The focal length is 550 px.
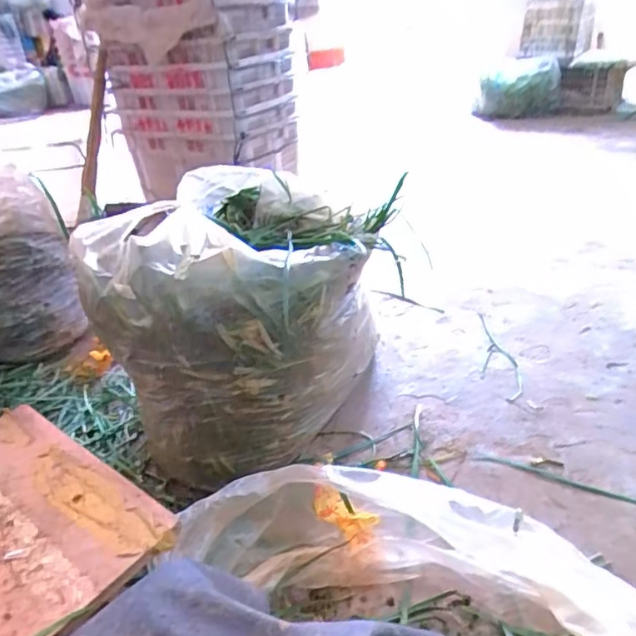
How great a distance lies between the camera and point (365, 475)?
74.2 cm

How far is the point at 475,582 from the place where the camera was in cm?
74.6

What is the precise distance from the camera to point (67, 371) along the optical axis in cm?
128.3

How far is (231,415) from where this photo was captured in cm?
86.1

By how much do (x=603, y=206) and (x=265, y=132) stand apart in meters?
1.08

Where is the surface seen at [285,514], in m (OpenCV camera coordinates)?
(-0.049, 0.303, 0.854)

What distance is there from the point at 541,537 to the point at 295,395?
1.310 ft

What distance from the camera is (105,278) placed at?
2.677 feet

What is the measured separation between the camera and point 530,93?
2.54 meters

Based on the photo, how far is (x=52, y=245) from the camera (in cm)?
124.7

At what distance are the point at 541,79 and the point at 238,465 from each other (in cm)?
235.3

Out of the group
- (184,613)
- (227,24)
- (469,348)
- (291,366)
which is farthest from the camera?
(227,24)

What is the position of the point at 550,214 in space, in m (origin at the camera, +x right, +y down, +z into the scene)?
(0.715, -0.318, 1.701)

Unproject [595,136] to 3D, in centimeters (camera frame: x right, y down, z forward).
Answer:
(115.0, -75.0, 229.4)

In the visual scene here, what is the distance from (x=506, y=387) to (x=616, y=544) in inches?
13.79

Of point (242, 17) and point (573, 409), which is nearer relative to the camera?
point (573, 409)

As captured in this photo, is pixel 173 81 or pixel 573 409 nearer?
pixel 573 409

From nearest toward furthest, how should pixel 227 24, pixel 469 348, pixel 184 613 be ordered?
1. pixel 184 613
2. pixel 469 348
3. pixel 227 24

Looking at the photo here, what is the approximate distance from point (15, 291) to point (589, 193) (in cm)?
170.1

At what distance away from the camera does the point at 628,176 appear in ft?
6.24

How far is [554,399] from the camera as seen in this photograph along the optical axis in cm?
104.5

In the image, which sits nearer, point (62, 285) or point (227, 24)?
point (62, 285)

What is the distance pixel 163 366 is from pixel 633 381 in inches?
34.29
